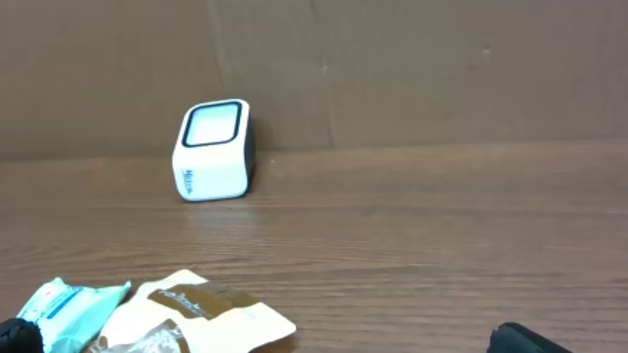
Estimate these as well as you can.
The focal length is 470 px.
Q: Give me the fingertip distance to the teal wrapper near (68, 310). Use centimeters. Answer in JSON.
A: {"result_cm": 33}
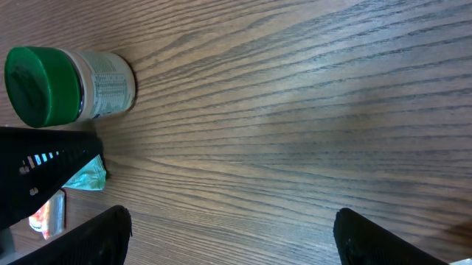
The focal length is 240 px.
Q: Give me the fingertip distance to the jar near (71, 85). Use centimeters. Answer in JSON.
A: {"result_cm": 17}
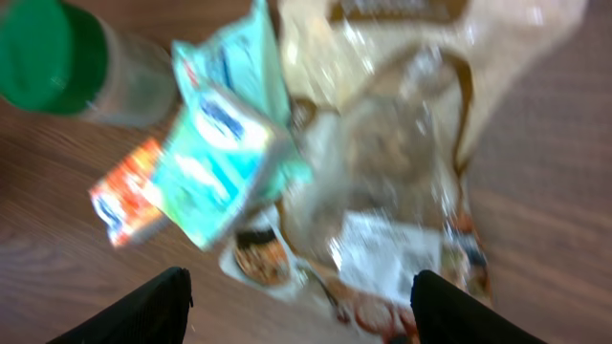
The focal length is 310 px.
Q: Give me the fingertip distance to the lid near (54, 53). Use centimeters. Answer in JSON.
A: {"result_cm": 17}
